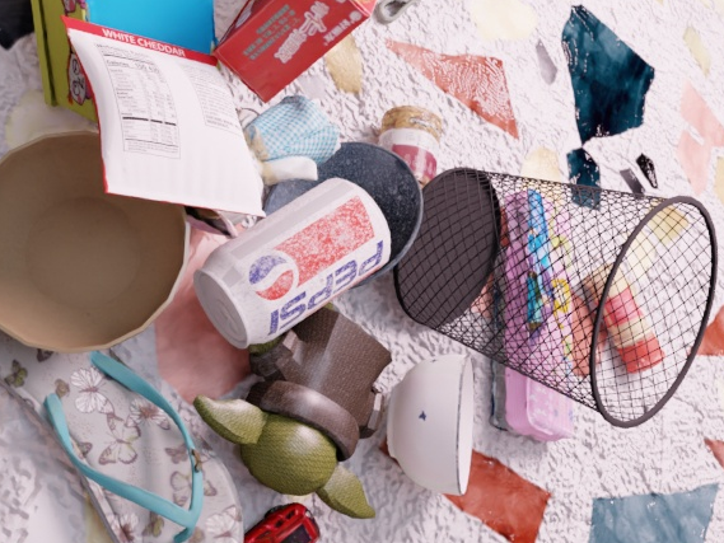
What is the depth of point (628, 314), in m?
1.136
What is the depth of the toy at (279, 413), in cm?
89.9
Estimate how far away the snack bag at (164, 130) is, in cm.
79.6
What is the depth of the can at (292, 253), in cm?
86.4
